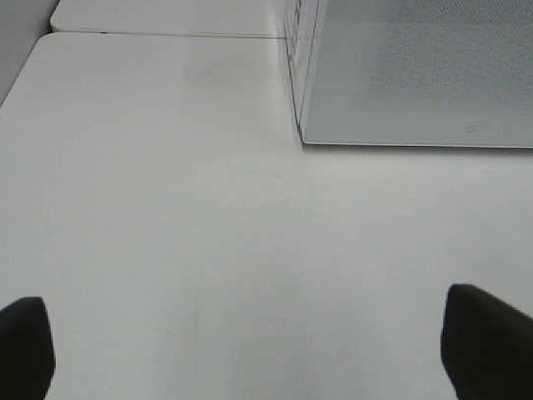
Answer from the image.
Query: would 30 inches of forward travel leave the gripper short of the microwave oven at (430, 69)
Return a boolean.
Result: false
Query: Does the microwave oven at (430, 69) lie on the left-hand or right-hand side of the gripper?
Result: right
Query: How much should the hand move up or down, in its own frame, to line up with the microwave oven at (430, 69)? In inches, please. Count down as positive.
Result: -0.8
